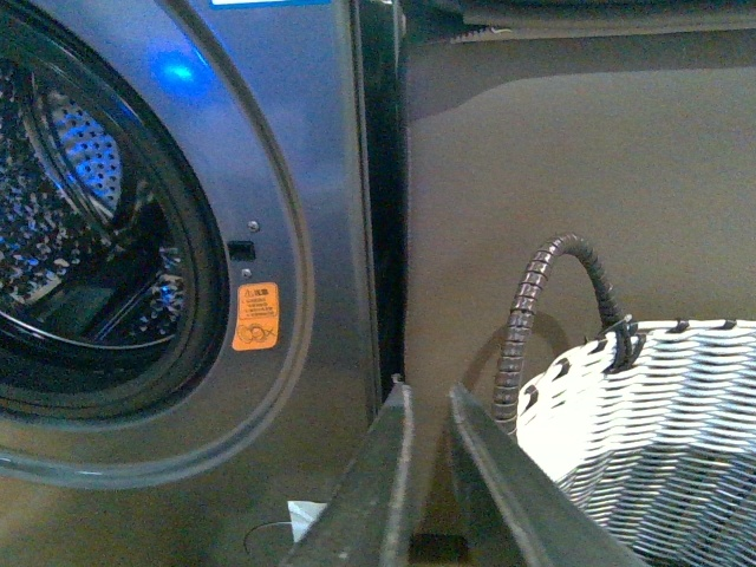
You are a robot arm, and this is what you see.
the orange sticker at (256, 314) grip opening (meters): 0.032
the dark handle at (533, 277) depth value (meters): 0.216
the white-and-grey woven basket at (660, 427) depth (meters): 0.351
